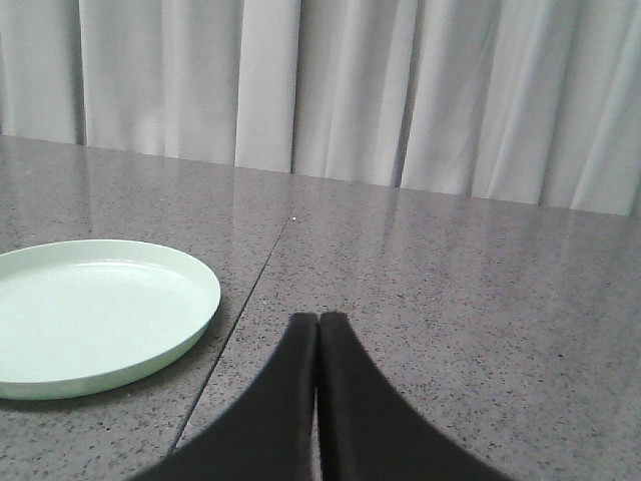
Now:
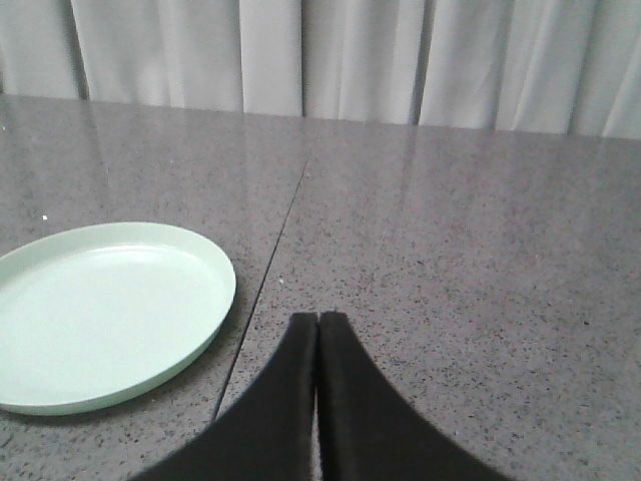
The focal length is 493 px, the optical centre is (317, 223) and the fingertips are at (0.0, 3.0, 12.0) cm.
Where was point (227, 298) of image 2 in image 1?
[211, 308]
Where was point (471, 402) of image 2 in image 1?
[449, 414]
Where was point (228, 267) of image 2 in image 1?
[214, 282]
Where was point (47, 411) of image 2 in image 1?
[16, 393]
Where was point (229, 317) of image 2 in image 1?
[211, 328]
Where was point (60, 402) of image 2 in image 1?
[27, 381]
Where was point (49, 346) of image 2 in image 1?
[25, 340]
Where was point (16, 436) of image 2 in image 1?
out of view
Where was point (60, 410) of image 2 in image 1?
[29, 393]
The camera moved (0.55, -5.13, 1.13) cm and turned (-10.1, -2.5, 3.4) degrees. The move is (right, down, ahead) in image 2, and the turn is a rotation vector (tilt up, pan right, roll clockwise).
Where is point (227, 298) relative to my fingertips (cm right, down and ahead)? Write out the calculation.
Match in image 1: (211, 308)
Lens distortion: small
With the camera's turn undone = (211, 308) rotated by (10.1, 2.5, -3.4) degrees = (237, 225)
Shift in y = 225 - 298 = -73 px
Pixels from centre = 225 - 223 = 2 px
Depth = (focal length * move down - pixels from centre * move ahead) / shift = (493 * (-5.13) - 2 * 1.13) / (-73) = (-2529.09 - 2.26) / (-73) = -2531.35 / (-73) = 34.7 cm
Right of the camera = (x - centre x) * depth / focal length = (227 - 317) * 34.7 / 493 = -6.3 cm
Down from the camera = (y - centre y) * depth / focal length = (298 - 223) * 34.7 / 493 = 5.3 cm
Offset = (right, down, depth) - fingertips = (-6.3, 5.3, 34.7) - (0.0, 3.0, 12.0) = (-6.3, 2.3, 22.7) cm
If I closed now, would that point be between the fingertips? no
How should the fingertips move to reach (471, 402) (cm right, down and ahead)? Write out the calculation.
Match in image 1: (449, 414)
Lens distortion: small
With the camera's turn undone = (449, 414) rotated by (10.1, 2.5, -3.4) degrees = (474, 313)
Shift in y = 313 - 402 = -89 px
Pixels from centre = 313 - 223 = 90 px
Depth = (focal length * move down - pixels from centre * move ahead) / shift = (493 * (-5.13) - 90 * 1.13) / (-89) = (-2529.09 - 101.7) / (-89) = -2630.79 / (-89) = 29.6 cm
Right of the camera: about 9.1 cm
Down from the camera: about 10.6 cm
Offset = (right, down, depth) - fingertips = (9.1, 10.6, 29.6) - (0.0, 3.0, 12.0) = (9.1, 7.6, 17.6) cm
If I closed now, would that point be between the fingertips? no
